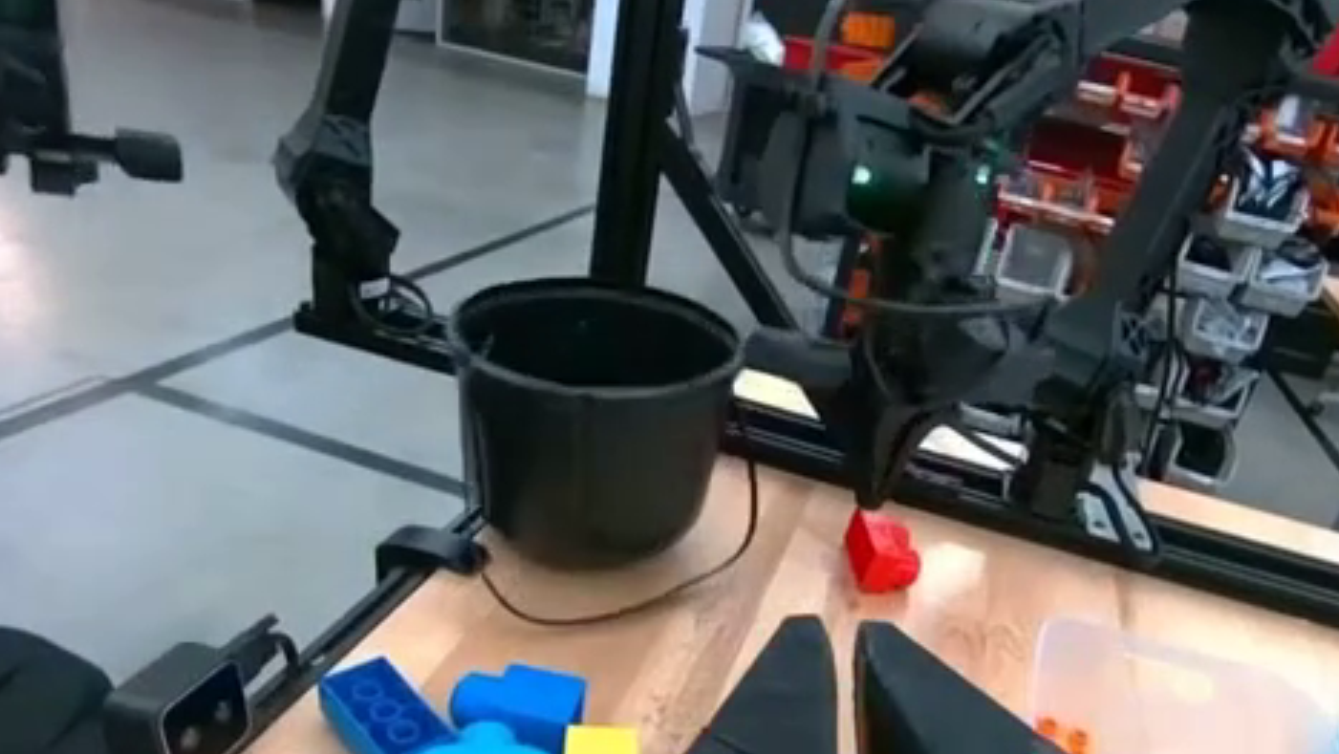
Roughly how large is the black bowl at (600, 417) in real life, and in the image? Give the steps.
True size ≈ 14.8 cm
Edge pixels: (463, 424), (723, 424)
Size in pixels = 723 - 463 = 260 px
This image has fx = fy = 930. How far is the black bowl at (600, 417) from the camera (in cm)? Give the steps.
Distance from the camera = focal length × true size / size in pixels = 930 × 14.8 / 260 = 52.9 cm
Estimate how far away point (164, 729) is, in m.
0.35
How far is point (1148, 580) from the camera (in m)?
0.69
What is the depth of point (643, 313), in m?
0.62
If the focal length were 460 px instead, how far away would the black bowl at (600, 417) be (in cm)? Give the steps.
Distance from the camera = focal length × true size / size in pixels = 460 × 14.8 / 260 = 26.2 cm
